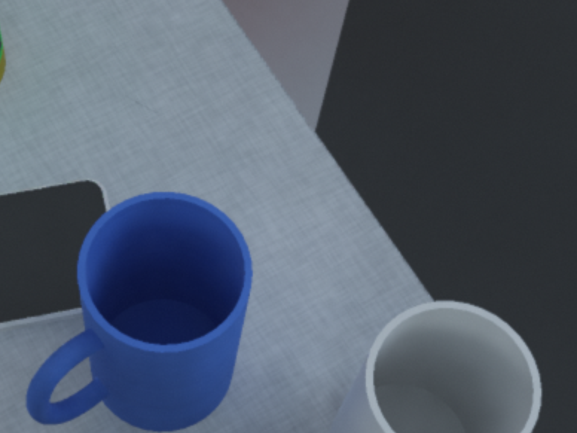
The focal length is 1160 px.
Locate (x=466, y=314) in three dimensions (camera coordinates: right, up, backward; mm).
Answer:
(72, -40, -479)

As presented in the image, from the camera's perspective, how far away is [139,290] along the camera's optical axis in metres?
0.554

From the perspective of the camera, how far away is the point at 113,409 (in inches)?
21.24

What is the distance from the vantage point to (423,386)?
1.843 feet

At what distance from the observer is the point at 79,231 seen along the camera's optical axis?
0.577 meters

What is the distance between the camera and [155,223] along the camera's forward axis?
0.493 meters

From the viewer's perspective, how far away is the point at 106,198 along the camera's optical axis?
58.8 cm

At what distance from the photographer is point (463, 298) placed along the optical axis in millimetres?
1176

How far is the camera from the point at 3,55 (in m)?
0.616

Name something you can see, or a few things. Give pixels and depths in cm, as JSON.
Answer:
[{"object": "mug", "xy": [153, 296], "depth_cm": 56.6}]
